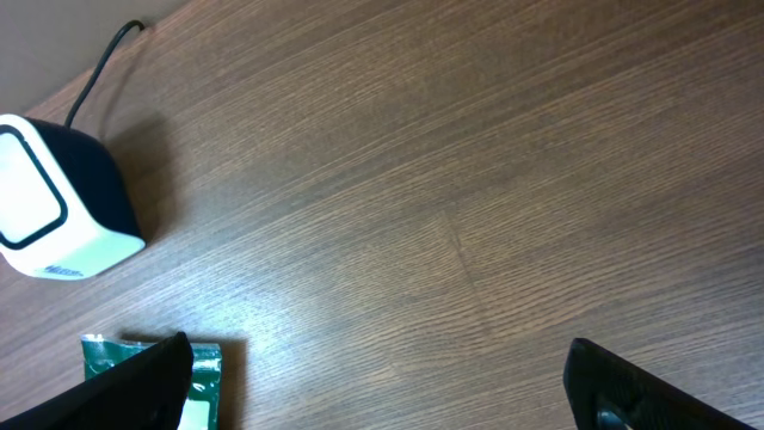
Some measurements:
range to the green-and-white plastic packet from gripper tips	0.339 m.
